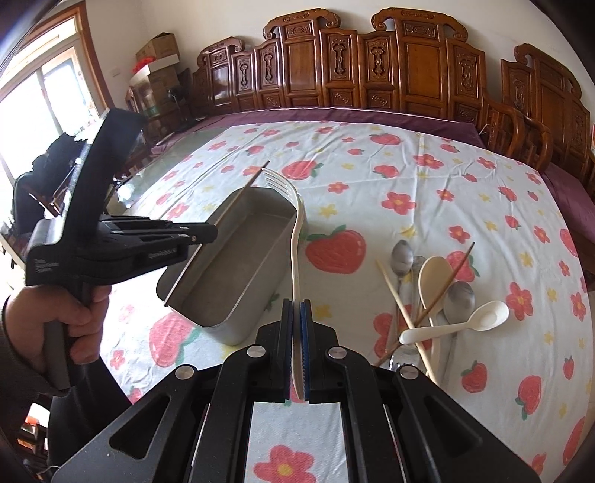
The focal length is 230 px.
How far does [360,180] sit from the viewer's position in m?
0.388

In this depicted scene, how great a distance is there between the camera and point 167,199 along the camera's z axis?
19.28 inches

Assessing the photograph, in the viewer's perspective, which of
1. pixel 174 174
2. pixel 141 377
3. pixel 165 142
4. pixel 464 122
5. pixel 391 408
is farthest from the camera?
pixel 165 142

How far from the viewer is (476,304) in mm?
204

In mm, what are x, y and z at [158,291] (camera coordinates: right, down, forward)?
(-164, 48, 236)

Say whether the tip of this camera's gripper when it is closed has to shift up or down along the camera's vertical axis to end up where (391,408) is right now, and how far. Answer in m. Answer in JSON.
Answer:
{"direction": "down", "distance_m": 0.019}

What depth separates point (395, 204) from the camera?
1.095 feet

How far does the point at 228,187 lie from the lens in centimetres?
45.6

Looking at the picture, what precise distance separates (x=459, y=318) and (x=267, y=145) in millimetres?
578

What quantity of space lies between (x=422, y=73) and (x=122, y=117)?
4.245 ft

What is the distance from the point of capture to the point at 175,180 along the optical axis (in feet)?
1.823

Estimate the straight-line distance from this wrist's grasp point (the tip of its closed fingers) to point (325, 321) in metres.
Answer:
0.117

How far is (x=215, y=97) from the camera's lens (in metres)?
1.459

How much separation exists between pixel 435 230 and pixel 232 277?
0.291 m

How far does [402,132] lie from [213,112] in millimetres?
1641

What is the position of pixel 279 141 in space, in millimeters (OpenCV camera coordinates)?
(-46, -296, 571)

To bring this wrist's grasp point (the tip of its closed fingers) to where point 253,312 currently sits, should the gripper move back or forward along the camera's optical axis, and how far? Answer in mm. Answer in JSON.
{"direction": "forward", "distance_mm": 104}

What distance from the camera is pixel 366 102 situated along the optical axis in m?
1.023

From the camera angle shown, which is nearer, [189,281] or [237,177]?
[189,281]

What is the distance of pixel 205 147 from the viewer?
683mm

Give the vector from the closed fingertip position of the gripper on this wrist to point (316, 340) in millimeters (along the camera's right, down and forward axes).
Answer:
(7, 1, -40)

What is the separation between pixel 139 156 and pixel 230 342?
190.5 centimetres

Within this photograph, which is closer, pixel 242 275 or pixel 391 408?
pixel 391 408

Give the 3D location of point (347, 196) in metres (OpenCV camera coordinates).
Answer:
(0.085, -0.090, 0.364)

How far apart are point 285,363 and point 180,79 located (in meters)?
2.328

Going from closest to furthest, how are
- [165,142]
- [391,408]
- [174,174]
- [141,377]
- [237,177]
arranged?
[391,408] < [141,377] < [237,177] < [174,174] < [165,142]

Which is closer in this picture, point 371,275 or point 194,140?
point 371,275
